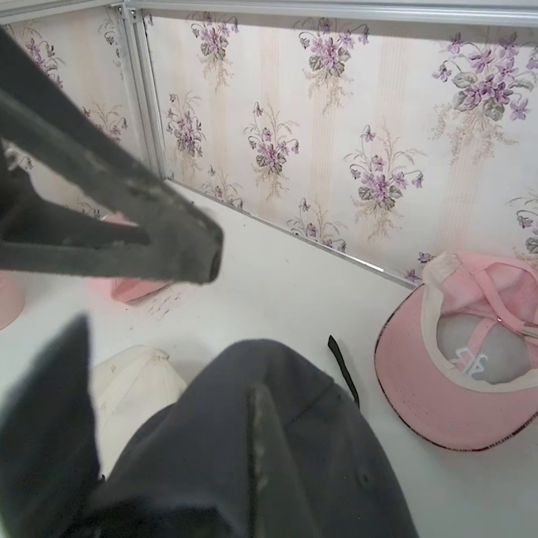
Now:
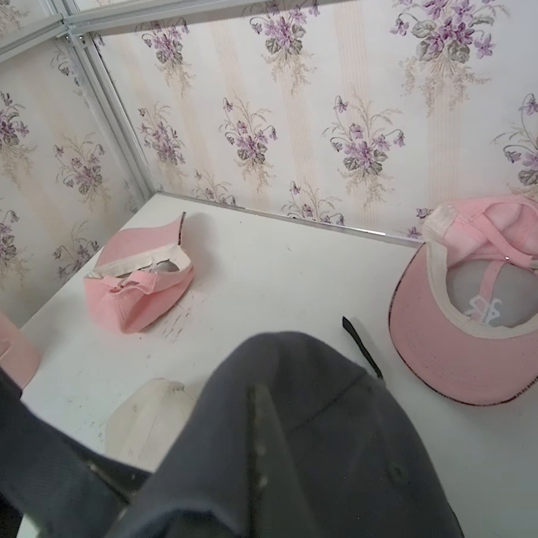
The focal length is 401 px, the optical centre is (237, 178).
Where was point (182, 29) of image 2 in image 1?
[232, 27]
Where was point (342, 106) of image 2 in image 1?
[369, 136]
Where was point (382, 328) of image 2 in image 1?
[366, 356]
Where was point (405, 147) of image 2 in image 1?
[422, 189]
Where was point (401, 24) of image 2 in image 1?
[444, 70]
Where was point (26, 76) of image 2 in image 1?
[73, 34]
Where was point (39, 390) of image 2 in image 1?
[18, 332]
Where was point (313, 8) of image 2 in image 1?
[363, 36]
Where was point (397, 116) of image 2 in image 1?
[420, 158]
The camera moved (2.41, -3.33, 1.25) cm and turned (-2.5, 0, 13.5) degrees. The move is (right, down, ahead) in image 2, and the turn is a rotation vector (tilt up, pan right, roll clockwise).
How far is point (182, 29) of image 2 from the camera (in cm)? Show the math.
Same point in image 1: (232, 27)
Lens distortion: small, but non-square pixels can throw off triangulation
Depth ≈ 68.5 cm
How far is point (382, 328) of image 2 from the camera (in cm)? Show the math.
Same point in image 1: (366, 356)
Lens distortion: small, but non-square pixels can throw off triangulation
Depth ≈ 52.4 cm
